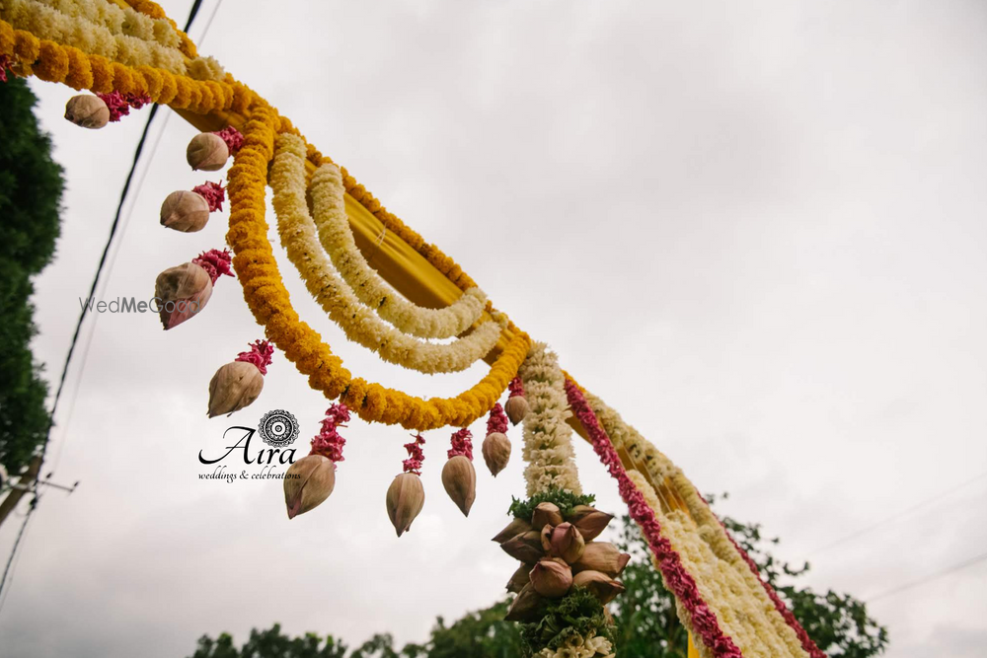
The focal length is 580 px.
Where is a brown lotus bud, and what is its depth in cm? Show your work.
Position in the image: (308, 484)
Opposite edges: (290, 518), (322, 457)
Size in pixels = √((322 - 290)² + (518 - 457)²) = 69 px
Real size ≈ 7.6 cm
Distance = focal length · real size / size in pixels = 580 · 7.6 / 69 = 63.9 cm
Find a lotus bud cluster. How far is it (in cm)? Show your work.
Position in the image: (560, 557)
Opposite edges: (510, 577), (613, 545)
Size in pixels = √((613 - 510)² + (577 - 545)²) = 108 px
Real size ≈ 13.8 cm
Distance = focal length · real size / size in pixels = 580 · 13.8 / 108 = 74.1 cm
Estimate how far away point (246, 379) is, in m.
0.615
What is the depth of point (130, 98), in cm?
71.3
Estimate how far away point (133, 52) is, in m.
0.734
